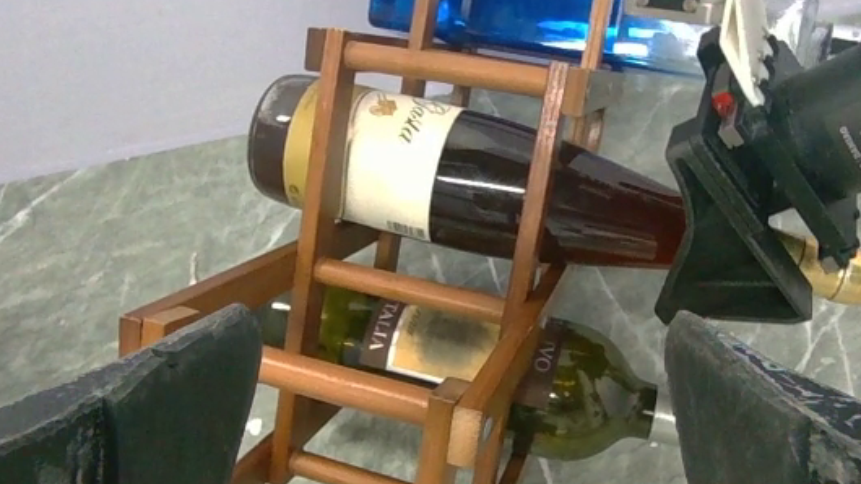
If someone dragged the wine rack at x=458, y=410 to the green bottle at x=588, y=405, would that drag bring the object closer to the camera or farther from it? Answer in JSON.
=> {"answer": "farther"}
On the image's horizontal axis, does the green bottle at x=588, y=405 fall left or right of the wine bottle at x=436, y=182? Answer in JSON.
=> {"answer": "right"}
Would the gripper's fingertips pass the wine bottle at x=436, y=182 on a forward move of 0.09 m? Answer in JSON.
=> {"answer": false}
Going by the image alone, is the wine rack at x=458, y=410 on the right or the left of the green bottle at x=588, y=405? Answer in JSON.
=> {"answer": "left"}
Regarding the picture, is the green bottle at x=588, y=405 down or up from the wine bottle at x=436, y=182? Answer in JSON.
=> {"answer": "down"}
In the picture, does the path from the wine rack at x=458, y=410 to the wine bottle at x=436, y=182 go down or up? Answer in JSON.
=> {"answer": "up"}
